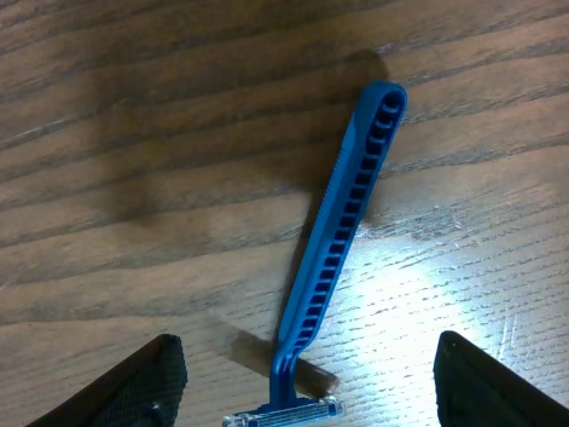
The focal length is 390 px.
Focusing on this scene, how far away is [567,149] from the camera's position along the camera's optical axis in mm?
115

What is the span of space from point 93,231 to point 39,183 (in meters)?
0.02

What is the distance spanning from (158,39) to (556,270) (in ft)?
0.47

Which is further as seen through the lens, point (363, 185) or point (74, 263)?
point (74, 263)

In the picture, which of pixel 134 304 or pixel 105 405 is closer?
pixel 105 405

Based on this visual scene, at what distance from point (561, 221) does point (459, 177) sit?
0.123 ft

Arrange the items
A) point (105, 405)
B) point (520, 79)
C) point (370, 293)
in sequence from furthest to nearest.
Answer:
point (370, 293) > point (520, 79) > point (105, 405)

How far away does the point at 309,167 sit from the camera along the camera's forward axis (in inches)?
4.72

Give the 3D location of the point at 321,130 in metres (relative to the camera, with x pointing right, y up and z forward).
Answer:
(0.011, 0.025, 0.116)

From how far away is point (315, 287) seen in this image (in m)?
0.12

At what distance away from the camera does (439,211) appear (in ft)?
0.40

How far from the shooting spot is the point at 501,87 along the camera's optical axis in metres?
0.11

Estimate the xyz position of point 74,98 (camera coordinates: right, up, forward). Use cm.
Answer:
(-6.2, 3.4, 11.7)

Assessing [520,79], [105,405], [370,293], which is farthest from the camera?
[370,293]

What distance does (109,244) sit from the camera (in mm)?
130

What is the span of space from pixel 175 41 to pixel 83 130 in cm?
3.9

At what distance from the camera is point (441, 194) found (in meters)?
0.12

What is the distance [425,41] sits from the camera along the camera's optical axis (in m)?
0.11

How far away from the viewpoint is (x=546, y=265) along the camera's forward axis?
126 millimetres

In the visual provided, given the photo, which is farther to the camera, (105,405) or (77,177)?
(77,177)

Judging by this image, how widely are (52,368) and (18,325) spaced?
0.065ft

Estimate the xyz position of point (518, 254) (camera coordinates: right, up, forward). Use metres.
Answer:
(0.077, -0.014, 0.125)

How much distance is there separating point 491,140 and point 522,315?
63 mm
